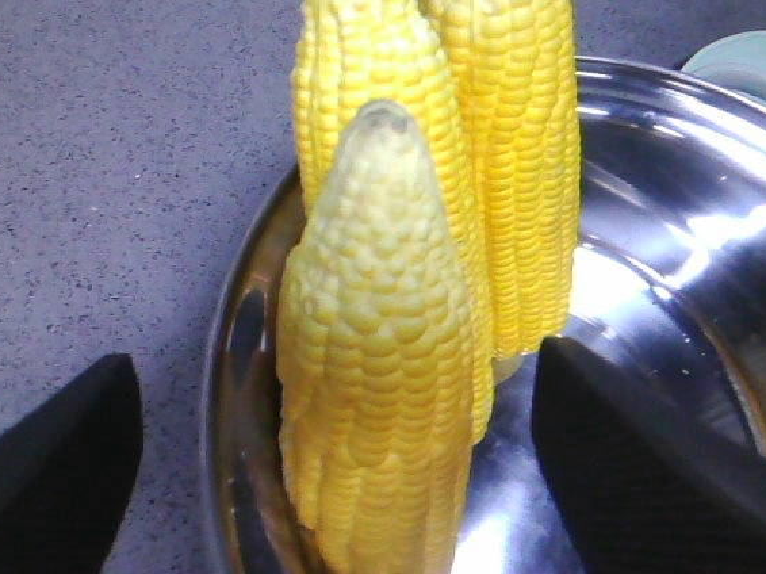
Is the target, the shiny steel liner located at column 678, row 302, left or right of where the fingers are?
Right.
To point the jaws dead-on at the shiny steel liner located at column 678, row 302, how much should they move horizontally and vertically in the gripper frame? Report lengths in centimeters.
Right 14.6 cm, down 6.2 cm.
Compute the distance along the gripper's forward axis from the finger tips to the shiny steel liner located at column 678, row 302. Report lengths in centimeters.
About 14.4 cm.
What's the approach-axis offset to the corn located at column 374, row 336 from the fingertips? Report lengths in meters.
About 0.007 m.
